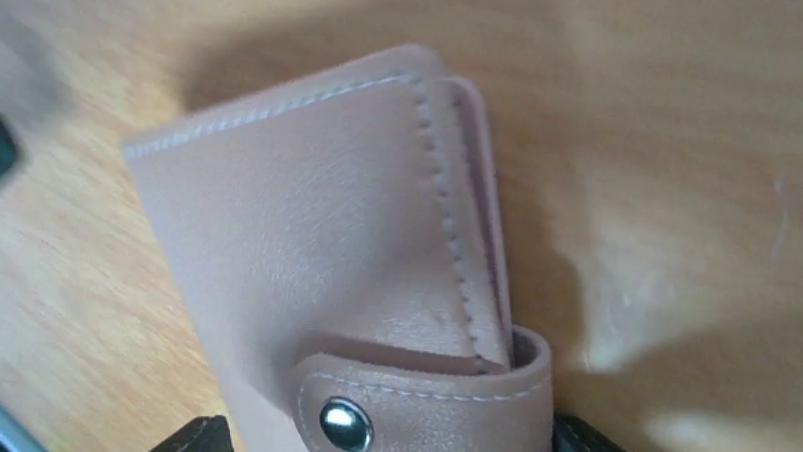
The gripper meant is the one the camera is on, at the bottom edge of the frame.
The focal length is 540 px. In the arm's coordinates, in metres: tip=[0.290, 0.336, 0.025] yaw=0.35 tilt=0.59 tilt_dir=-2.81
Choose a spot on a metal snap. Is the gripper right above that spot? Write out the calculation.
Metal snap: at (347, 427)
Spot straight below the gripper: (388, 444)
Gap right in the image ≈ 0.000 m
Gap up in the image ≈ 0.013 m
Image right, in the arm's axes = (cos(yaw), sin(yaw)) = (cos(0.35), sin(0.35)) = (0.939, 0.343)
Image up, in the arm's axes = (-sin(yaw), cos(yaw)) = (-0.343, 0.939)
Move = gap right × image right + gap up × image up = 0.000 × (0.939, 0.343) + 0.013 × (-0.343, 0.939) = (-0.004, 0.012) m
Goal = tip + move = (0.290, 0.336) + (-0.004, 0.012) = (0.286, 0.348) m
Distance to move = √((-0.004)² + 0.012²) = 0.013 m
Lined up (within 0.02 m)? 0.013 < 0.02, so yes
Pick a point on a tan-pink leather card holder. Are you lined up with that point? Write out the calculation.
Tan-pink leather card holder: at (322, 207)
Spot straight below the gripper: (388, 444)
Gap right in the image ≈ -0.007 m
Gap up in the image ≈ 0.045 m
Image right, in the arm's axes = (cos(yaw), sin(yaw)) = (cos(0.35), sin(0.35)) = (0.939, 0.343)
Image up, in the arm's axes = (-sin(yaw), cos(yaw)) = (-0.343, 0.939)
Move = gap right × image right + gap up × image up = -0.007 × (0.939, 0.343) + 0.045 × (-0.343, 0.939) = (-0.022, 0.040) m
Goal = tip + move = (0.290, 0.336) + (-0.022, 0.040) = (0.268, 0.376) m
Distance to move = √((-0.022)² + 0.040²) = 0.046 m
Lined up (within 0.02 m)? 0.046 ≥ 0.02, so no
